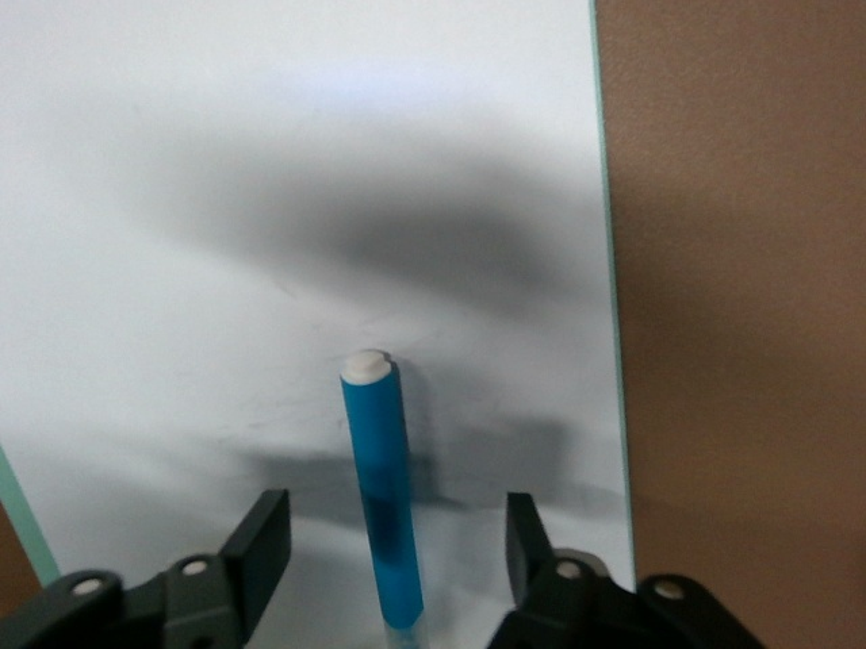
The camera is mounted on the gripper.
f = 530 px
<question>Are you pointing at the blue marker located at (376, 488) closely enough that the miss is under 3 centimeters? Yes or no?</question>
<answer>Yes</answer>
